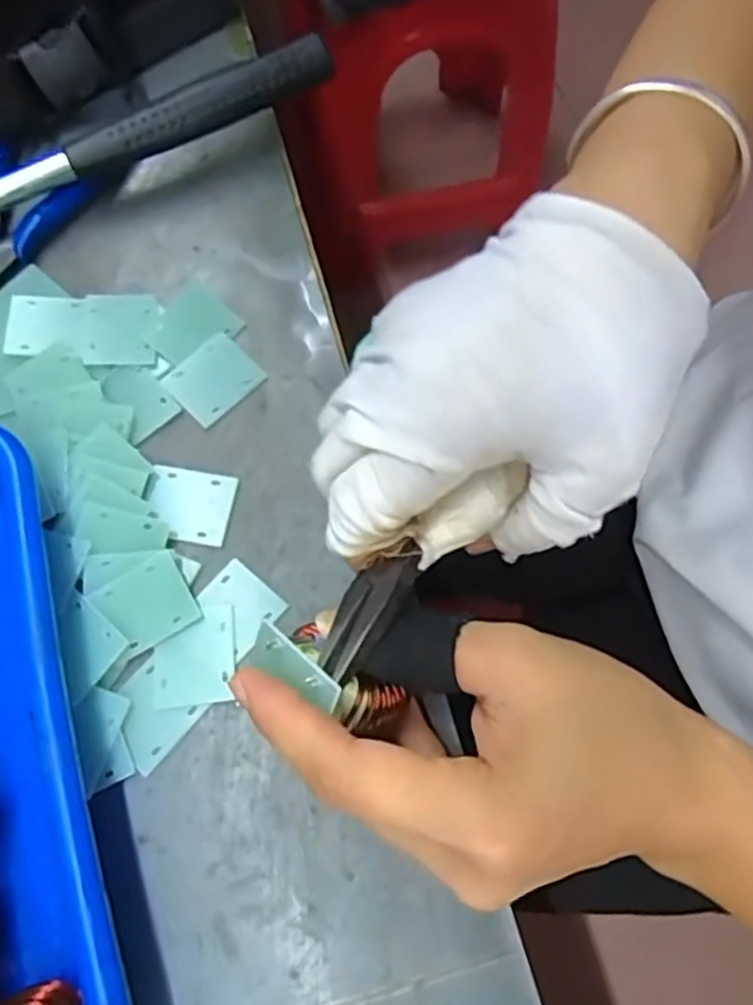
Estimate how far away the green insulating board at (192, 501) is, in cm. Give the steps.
Opposite edges: (146, 498), (232, 512)
True size: about 3.4 cm
Size in pixels = sqrt((232 - 146)^2 + (512 - 498)^2) = 87 px
Focal length: about 730 px
Depth = focal length * true size / size in pixels = 730 * 3.4 / 87 = 28.5 cm
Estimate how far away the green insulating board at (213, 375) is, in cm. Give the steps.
Opposite edges: (181, 407), (245, 352)
True size: about 3.5 cm
Size in pixels = sqrt((245 - 181)^2 + (407 - 352)^2) = 84 px
Depth = focal length * true size / size in pixels = 730 * 3.5 / 84 = 30.4 cm
